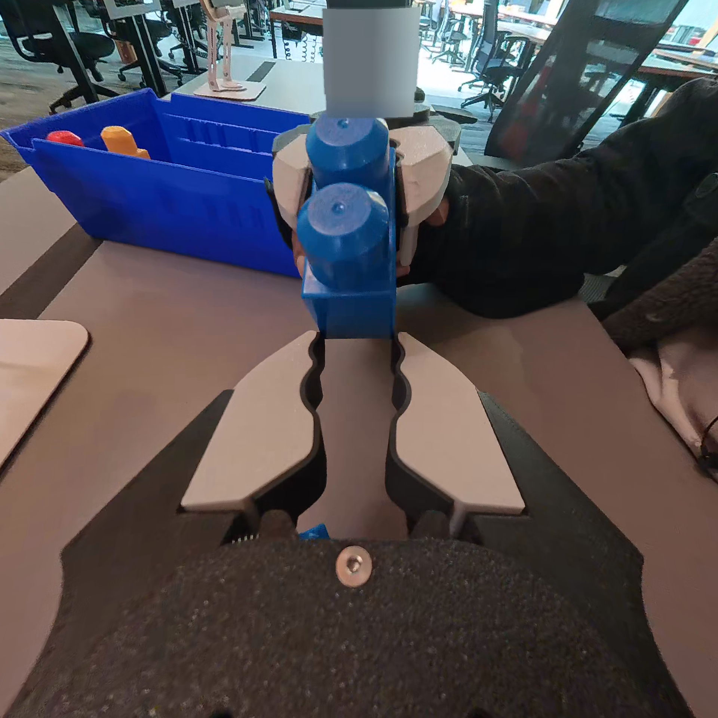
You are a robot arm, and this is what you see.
The depth of the pale board near (35,369) is 23 centimeters.
The range from the camera to the grey table near (175,349) is 26 centimeters.
The blue bin near (155,202) has a depth from the camera of 29 centimeters.
The distance separating the pale board near (35,369) and the blue bin near (155,202) is roughly 18 centimeters.
The distance from the camera to point (370,132) comes out to 9 centimeters.
From the look of it, the blue block near (349,248) is 8 centimeters from the camera.
